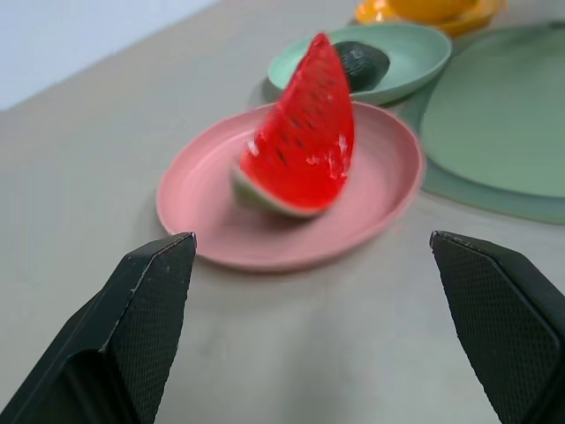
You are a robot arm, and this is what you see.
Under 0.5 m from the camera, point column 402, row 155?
Yes.
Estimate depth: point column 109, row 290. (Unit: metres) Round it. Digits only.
0.07
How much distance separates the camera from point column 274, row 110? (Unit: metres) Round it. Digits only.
0.21
